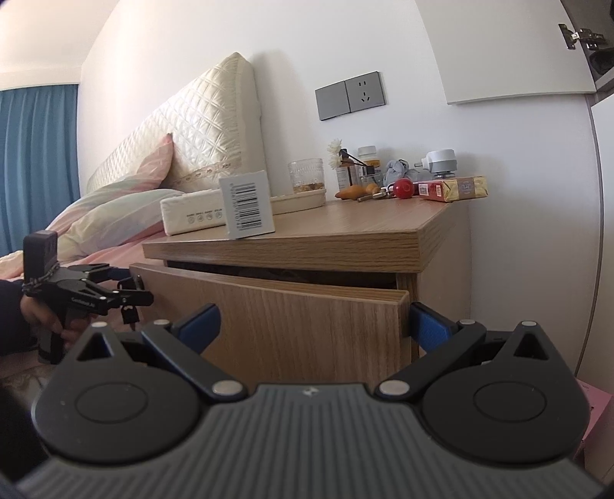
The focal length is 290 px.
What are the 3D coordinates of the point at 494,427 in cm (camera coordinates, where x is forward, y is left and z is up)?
(3.7, -3.5, -3.6)

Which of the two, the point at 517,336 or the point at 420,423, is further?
the point at 517,336

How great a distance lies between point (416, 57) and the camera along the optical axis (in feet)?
1.614

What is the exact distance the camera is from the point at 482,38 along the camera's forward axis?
0.385m

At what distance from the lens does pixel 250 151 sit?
0.708 meters

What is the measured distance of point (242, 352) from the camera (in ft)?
0.601

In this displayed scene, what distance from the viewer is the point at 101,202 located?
1.854ft

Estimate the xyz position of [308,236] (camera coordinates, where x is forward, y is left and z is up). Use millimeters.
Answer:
(186, 2, 1)

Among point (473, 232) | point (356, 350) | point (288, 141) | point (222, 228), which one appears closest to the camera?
point (356, 350)

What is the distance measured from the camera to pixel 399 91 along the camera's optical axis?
1.764ft

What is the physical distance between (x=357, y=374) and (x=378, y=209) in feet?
0.605

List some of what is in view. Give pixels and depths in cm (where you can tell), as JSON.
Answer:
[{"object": "ribbed glass", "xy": [306, 176]}, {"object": "red ball", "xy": [403, 188], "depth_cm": 36.8}, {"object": "red-gold pack", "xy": [453, 188], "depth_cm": 24.5}]

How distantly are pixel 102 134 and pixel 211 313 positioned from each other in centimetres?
219.8

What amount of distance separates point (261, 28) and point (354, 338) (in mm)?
884

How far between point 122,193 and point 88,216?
0.168 m

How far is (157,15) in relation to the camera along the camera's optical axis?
96.6cm

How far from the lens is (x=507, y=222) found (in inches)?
18.76
